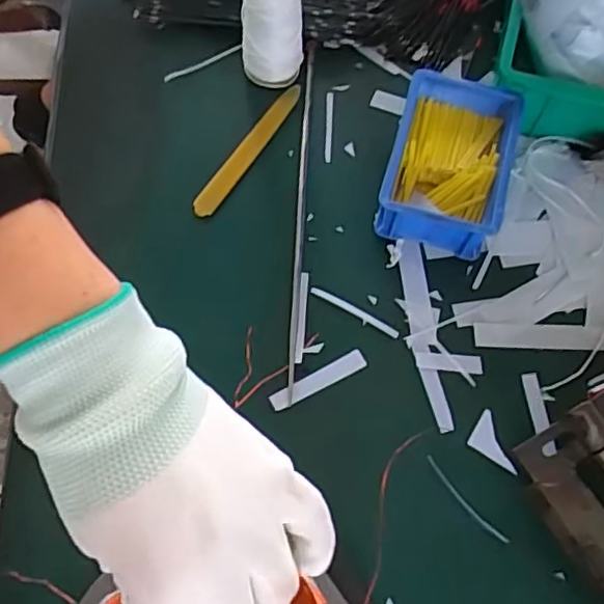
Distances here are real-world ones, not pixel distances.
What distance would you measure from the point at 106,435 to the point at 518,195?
44.6 cm

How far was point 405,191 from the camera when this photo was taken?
21.25 inches

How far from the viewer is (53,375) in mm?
234

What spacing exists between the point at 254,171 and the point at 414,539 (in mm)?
336

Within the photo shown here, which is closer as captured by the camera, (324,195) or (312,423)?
(312,423)

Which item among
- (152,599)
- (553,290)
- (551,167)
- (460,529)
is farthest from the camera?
(551,167)

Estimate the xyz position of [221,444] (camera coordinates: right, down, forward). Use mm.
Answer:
(-32, 58, 254)

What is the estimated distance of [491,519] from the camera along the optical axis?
45.5cm

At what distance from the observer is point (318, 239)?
546 millimetres

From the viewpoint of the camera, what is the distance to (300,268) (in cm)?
53.2

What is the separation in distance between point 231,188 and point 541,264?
0.277 metres

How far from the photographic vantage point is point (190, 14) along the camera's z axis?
62.2cm

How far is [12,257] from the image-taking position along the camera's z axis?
235mm

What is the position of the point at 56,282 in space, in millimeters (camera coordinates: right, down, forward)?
(-94, -7, 240)

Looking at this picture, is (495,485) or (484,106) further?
(484,106)

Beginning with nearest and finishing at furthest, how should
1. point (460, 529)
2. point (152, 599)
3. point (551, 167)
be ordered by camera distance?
point (152, 599), point (460, 529), point (551, 167)

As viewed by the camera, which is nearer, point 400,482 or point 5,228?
point 5,228

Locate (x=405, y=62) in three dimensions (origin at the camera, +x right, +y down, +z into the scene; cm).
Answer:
(10.3, -23.9, 62.7)

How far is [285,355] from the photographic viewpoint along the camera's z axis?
0.501 meters

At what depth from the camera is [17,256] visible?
9.26 inches

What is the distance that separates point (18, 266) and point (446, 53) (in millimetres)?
518

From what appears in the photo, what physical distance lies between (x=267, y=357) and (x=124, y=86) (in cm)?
30.6

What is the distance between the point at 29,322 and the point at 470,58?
21.35 inches
